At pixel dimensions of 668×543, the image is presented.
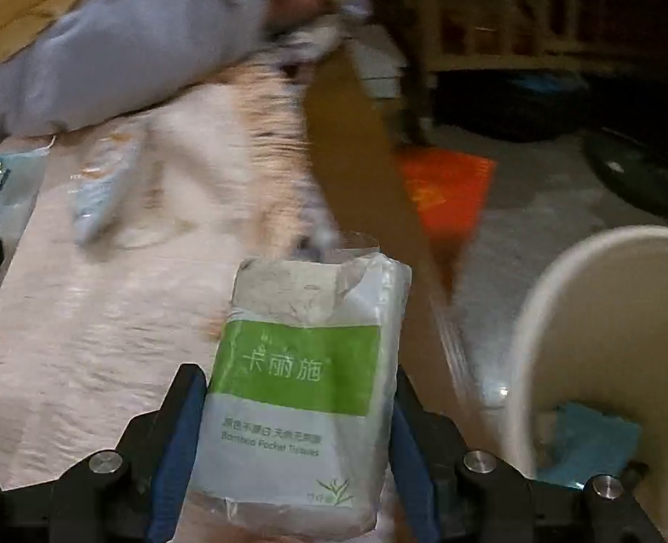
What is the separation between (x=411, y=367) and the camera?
0.215m

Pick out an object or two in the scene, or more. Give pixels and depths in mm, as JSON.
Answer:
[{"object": "green-and-white tissue pack", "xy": [300, 401], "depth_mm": 104}]

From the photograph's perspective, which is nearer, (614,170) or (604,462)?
(604,462)

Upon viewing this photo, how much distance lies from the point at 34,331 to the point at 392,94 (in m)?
1.006

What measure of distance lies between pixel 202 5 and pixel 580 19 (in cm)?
93.5

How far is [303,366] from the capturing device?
0.110 meters

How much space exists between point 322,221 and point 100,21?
0.999 feet

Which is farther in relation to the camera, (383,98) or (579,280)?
(383,98)

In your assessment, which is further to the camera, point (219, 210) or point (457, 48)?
point (457, 48)

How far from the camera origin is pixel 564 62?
0.912 metres

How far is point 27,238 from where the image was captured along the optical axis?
13.69 inches

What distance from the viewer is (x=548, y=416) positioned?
39.0cm

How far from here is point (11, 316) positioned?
0.909 feet

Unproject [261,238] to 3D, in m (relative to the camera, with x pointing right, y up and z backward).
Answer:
(-0.043, 0.020, -0.264)

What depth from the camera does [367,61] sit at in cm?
103.4

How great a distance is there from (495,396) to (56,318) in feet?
2.096

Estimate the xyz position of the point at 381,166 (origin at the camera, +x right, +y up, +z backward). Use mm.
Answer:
(36, 78, -324)

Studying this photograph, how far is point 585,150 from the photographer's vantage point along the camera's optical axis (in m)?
1.020
